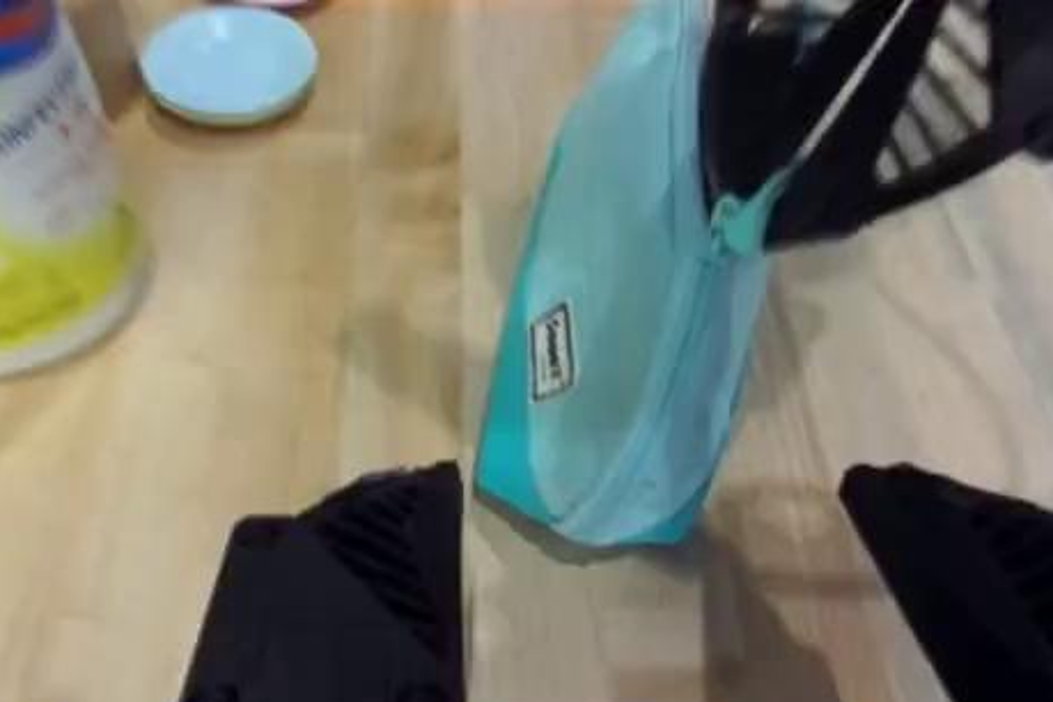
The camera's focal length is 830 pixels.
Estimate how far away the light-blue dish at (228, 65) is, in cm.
37.1
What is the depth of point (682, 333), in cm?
22.9
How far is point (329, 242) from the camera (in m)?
0.355
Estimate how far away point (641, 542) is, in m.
0.280
